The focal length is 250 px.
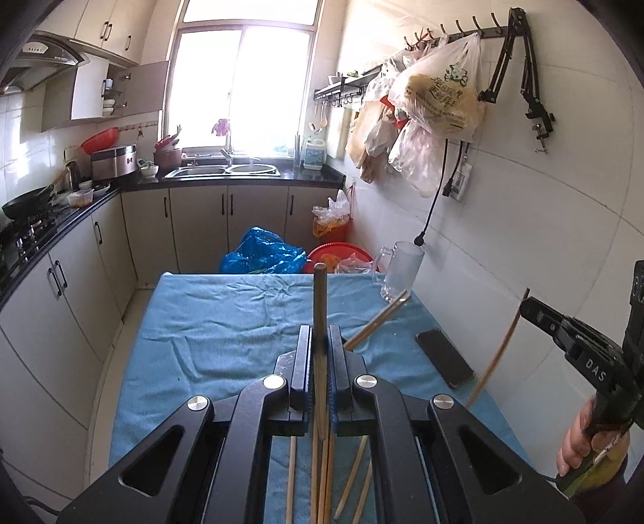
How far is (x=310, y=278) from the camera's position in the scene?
2.239ft

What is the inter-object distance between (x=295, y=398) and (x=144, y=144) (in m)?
2.170

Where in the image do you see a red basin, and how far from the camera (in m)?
[340, 252], 1.124 m

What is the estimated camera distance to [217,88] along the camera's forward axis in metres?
1.453

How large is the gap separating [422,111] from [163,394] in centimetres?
84.5

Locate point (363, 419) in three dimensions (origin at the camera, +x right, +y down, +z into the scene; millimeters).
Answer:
(13, 46, 65)

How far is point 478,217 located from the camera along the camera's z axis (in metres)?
0.588

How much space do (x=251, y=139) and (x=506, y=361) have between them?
208.7cm

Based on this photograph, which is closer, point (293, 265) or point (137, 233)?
point (293, 265)

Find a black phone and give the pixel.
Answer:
(445,357)

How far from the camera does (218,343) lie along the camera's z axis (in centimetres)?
44.0

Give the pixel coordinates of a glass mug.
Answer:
[397, 276]

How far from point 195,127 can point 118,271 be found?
1248mm

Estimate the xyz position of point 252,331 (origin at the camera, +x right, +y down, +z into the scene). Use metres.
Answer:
(-0.138, 0.129, 0.485)

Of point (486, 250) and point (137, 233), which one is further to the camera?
point (137, 233)

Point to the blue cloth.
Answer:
(226,323)

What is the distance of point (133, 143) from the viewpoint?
135.6 cm

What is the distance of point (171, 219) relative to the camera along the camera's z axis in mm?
1321

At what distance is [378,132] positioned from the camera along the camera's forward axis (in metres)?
0.904

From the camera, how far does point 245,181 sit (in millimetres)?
1349

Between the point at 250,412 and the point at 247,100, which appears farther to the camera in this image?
the point at 247,100

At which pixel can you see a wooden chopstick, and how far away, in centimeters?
(320, 298), 12.0 centimeters
